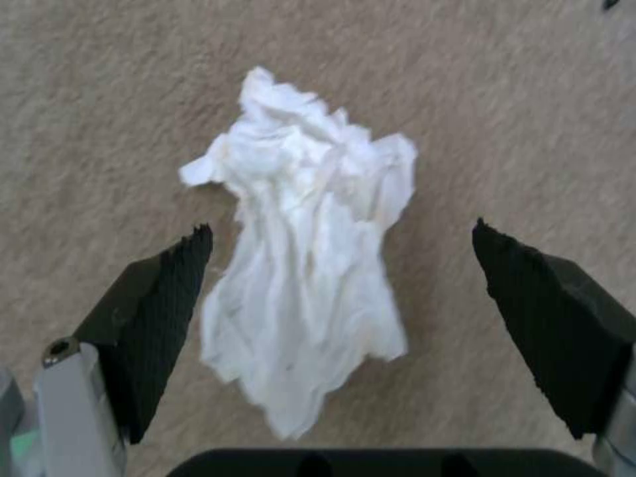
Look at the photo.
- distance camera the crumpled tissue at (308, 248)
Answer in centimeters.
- Approximately 13 centimeters.
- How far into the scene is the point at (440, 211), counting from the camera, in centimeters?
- Looks like 15 centimeters.
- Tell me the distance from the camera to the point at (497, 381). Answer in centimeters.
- About 14 centimeters.
